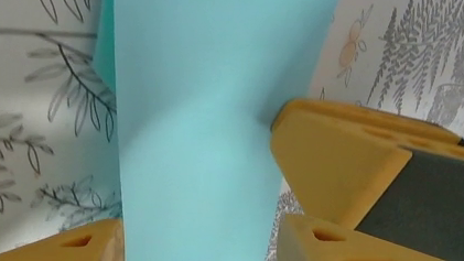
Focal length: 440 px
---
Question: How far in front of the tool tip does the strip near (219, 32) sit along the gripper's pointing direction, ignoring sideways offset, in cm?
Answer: 3.9

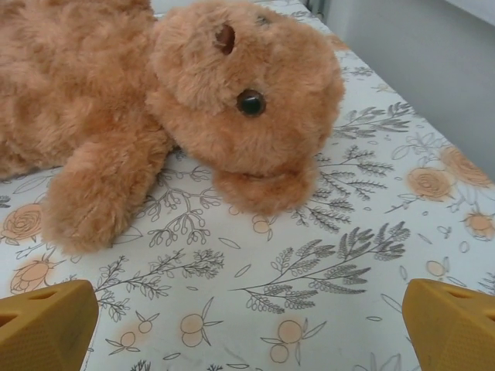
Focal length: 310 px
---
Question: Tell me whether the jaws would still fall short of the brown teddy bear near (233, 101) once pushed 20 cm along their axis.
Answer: No

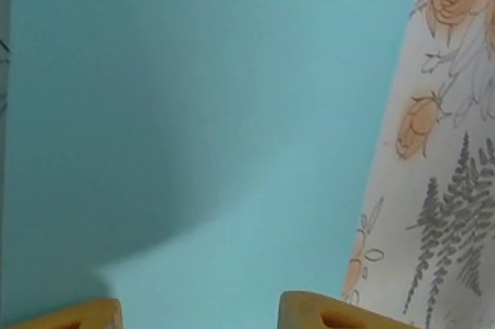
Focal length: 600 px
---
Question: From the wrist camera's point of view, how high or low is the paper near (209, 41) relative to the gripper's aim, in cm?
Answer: 3.8 up

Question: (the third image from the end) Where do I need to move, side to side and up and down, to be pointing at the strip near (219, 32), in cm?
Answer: 0.5 right, 3.3 up

